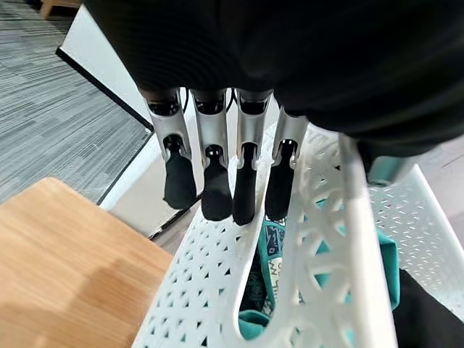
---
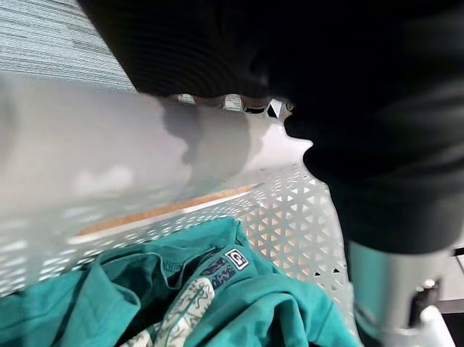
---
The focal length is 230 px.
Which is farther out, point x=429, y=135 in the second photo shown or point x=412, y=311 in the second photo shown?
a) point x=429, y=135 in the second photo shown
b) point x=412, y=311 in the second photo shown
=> b
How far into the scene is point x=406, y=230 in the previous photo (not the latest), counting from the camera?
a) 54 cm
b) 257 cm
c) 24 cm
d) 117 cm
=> c
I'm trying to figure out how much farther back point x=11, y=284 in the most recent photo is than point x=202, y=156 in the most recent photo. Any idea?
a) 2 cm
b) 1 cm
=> a
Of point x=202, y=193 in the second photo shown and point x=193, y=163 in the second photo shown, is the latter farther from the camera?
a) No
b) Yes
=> a
